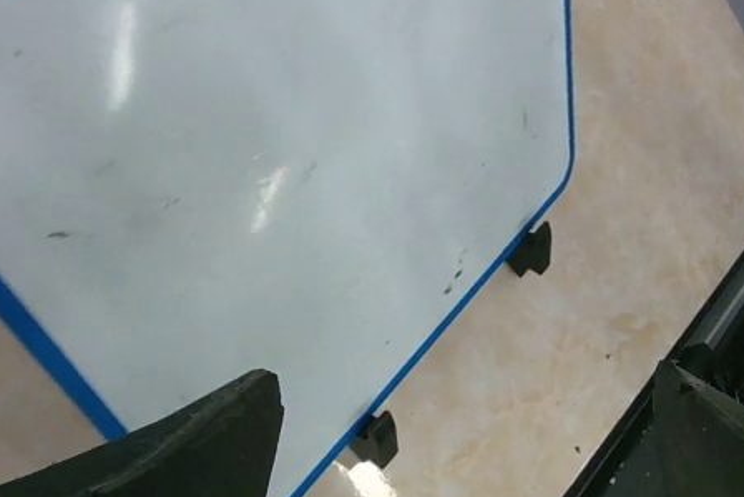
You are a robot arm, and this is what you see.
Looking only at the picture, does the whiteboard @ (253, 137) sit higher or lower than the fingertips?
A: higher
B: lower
A: higher
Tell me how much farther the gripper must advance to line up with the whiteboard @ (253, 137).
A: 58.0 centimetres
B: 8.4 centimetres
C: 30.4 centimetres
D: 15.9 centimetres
B: 8.4 centimetres
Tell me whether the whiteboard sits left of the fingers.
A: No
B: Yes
B: Yes
